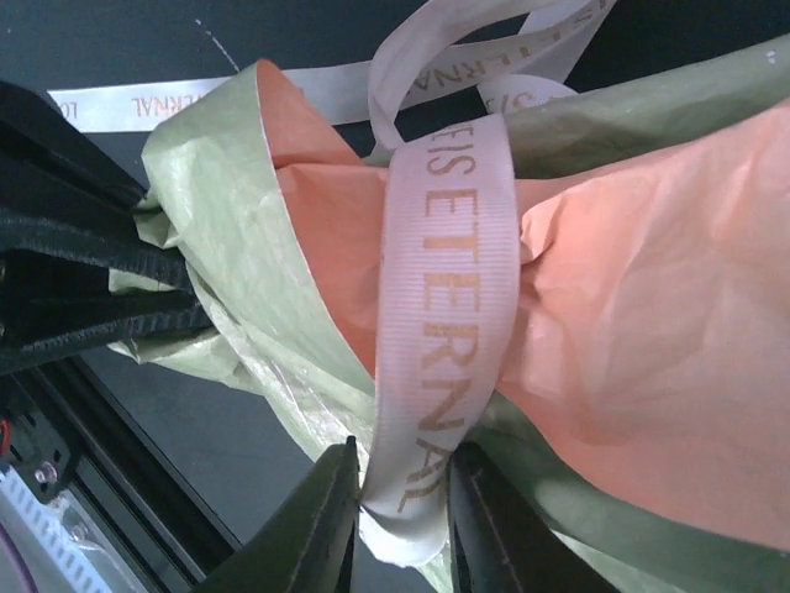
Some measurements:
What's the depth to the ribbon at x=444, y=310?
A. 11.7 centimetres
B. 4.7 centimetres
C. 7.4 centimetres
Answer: C. 7.4 centimetres
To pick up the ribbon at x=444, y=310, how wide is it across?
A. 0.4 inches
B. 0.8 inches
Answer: B. 0.8 inches
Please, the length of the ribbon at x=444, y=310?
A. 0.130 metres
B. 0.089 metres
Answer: B. 0.089 metres
